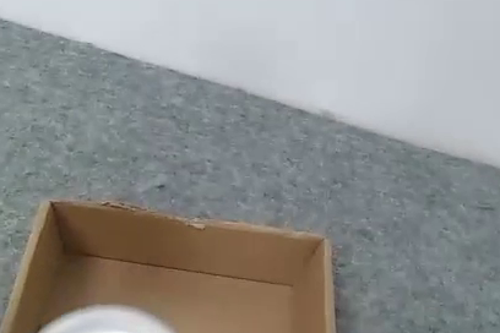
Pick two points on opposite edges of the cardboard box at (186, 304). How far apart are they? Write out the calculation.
True size ≈ 19.8 cm
Edge pixels: (18, 280), (333, 326)
Size in the image = √((333 − 18)² + (326 − 280)²) = 318 px
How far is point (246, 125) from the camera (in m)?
0.53
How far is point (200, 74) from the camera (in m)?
0.57
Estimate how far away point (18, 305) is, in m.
0.33
